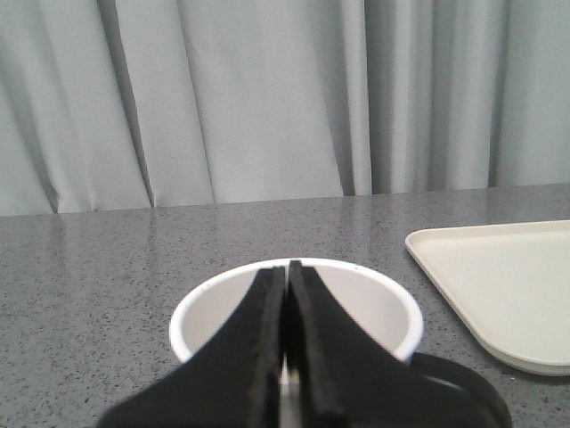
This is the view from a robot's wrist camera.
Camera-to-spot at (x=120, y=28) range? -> 55.8 cm
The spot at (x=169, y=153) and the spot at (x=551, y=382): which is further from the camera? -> the spot at (x=169, y=153)
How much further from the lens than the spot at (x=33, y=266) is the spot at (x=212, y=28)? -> 14.6 cm
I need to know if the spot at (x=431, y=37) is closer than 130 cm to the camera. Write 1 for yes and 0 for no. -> 1
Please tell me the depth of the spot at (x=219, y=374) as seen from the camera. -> 6.8 cm
